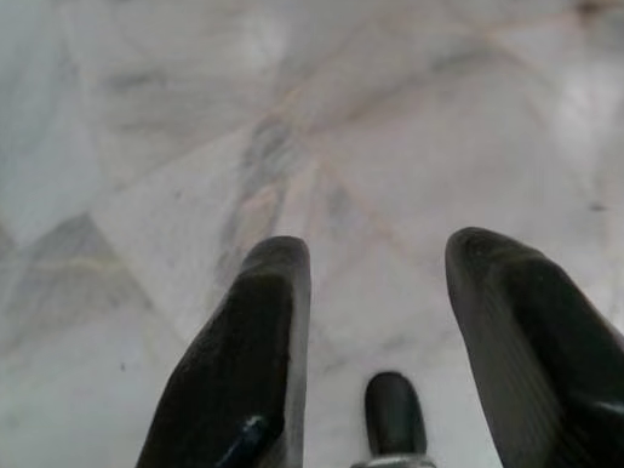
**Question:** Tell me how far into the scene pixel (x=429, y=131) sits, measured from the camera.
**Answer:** 73.5 centimetres.

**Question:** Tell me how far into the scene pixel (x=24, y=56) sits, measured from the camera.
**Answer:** 88.6 centimetres.

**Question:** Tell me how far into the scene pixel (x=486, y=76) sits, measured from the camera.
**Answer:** 76.7 centimetres.

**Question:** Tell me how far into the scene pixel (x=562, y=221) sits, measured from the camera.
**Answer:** 67.2 centimetres.

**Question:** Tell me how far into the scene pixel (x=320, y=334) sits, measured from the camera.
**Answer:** 68.1 centimetres.

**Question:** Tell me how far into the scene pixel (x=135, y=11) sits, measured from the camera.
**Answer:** 86.1 centimetres.

